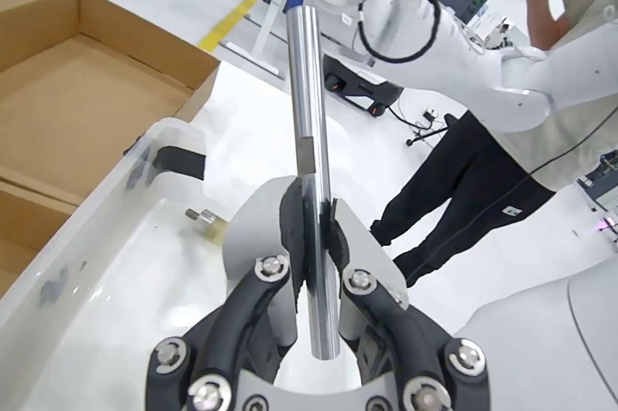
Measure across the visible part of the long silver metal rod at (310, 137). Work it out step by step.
Real size ≈ 15.4 cm
Endpoints: (302, 5), (326, 359)
Size in pixels = sqrt((326 - 302)^2 + (359 - 5)^2) = 355 px
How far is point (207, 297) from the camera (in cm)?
27.6
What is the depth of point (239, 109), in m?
0.49
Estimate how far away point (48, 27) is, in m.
0.35
